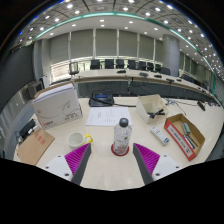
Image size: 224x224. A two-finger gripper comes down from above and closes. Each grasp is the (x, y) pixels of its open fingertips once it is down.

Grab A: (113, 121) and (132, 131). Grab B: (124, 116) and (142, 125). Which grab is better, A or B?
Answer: A

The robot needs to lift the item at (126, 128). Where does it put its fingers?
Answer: [[110, 126], [135, 129]]

